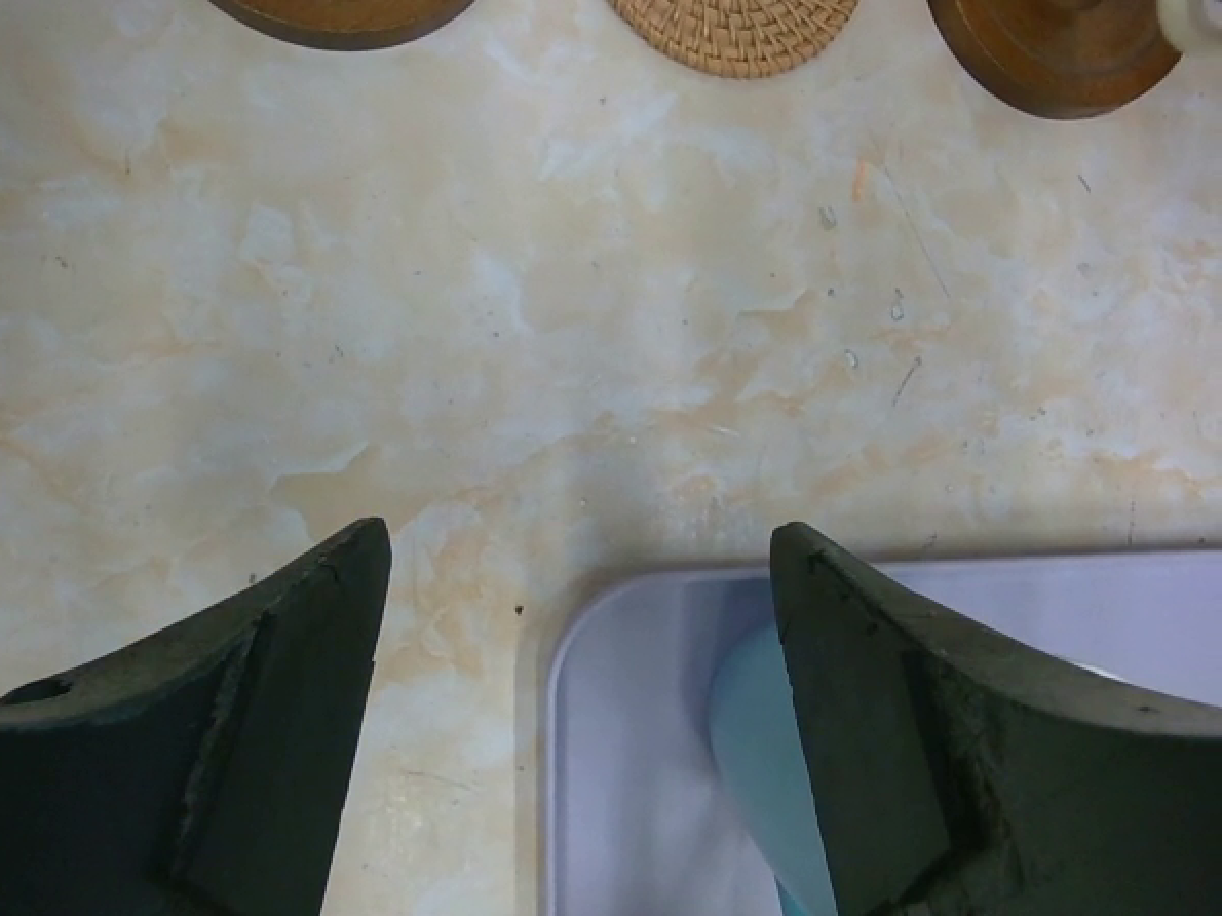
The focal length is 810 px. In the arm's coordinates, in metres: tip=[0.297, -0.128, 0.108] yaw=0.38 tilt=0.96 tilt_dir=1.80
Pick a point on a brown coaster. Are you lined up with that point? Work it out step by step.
Brown coaster: pixel (726, 9)
Where the gripper would land if it went straight down: (516, 528)
Offset right in the picture ≈ 0.064 m
Offset up in the picture ≈ 0.163 m
Picture right, in the arm's axes = (cos(yaw), sin(yaw)) = (cos(0.38), sin(0.38)) = (0.929, 0.371)
Picture up, in the arm's axes = (-sin(yaw), cos(yaw)) = (-0.371, 0.929)
Move = offset right × picture right + offset up × picture up = 0.064 × (0.929, 0.371) + 0.163 × (-0.371, 0.929) = (-0.001, 0.175) m
New position = tip + move = (0.297, -0.128) + (-0.001, 0.175) = (0.296, 0.047) m
Distance to move = √((-0.001)² + 0.175²) = 0.175 m
Lined up (within 0.02 m)? 0.175 ≥ 0.02, so no
